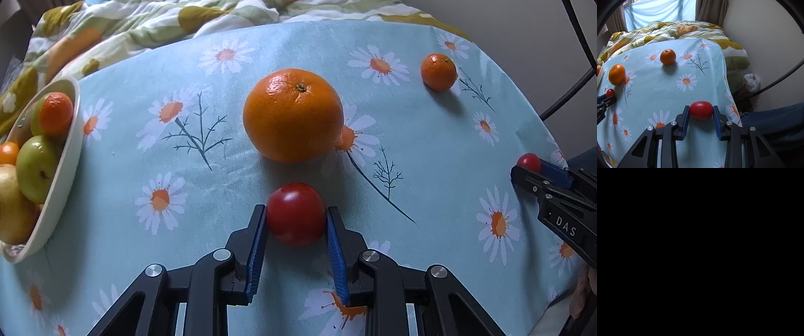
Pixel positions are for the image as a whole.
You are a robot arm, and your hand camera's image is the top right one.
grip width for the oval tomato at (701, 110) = 3 centimeters
